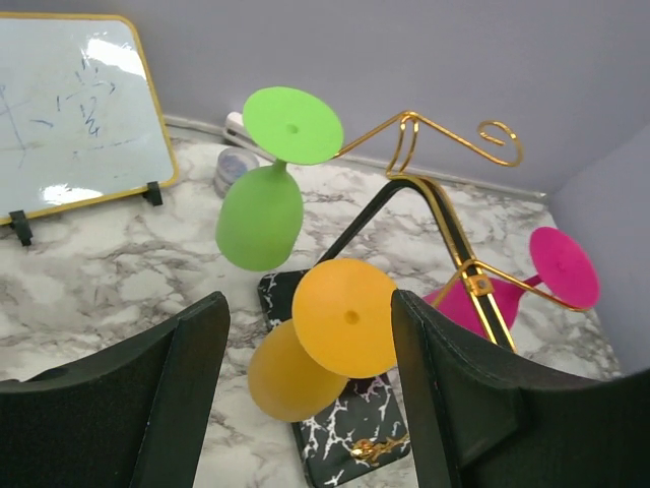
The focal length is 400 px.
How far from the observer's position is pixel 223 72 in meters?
0.574

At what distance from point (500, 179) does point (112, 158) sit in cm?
76.6

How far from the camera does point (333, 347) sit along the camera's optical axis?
0.744ft

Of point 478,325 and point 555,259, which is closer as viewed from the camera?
point 555,259

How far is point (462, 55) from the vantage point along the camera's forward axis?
0.598 m

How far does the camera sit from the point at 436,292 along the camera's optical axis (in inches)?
17.53

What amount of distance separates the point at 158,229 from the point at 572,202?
88.5 centimetres

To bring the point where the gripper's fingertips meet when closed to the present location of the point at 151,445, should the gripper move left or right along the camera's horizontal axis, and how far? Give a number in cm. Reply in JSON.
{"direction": "left", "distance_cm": 3.0}

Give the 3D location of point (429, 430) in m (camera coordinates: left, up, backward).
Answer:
(-0.025, -0.045, -0.098)

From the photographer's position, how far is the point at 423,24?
547 millimetres

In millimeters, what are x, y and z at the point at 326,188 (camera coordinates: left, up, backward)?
(4, 103, -676)

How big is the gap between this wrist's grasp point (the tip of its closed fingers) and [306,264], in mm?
437

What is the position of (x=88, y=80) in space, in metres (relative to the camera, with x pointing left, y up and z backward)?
(0.285, 0.200, -0.467)

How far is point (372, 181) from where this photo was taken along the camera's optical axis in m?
0.729

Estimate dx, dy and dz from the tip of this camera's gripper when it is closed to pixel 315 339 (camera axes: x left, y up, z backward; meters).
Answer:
(0.000, -0.032, -0.076)

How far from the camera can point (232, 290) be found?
0.520 m

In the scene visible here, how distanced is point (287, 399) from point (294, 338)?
0.172 ft

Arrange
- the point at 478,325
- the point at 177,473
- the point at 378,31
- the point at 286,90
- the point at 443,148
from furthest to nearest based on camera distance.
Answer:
the point at 443,148, the point at 378,31, the point at 478,325, the point at 286,90, the point at 177,473

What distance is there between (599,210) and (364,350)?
0.859 m

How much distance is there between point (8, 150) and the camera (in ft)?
1.393

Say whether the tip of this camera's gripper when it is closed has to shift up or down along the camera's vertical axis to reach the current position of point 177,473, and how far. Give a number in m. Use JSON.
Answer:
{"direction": "down", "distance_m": 0.036}

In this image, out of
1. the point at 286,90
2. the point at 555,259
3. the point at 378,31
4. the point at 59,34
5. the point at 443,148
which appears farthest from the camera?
the point at 443,148

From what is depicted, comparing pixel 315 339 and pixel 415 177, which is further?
pixel 415 177

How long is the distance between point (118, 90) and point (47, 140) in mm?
102

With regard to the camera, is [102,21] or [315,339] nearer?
[315,339]

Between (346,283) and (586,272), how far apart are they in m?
0.229

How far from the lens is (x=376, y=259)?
641 millimetres
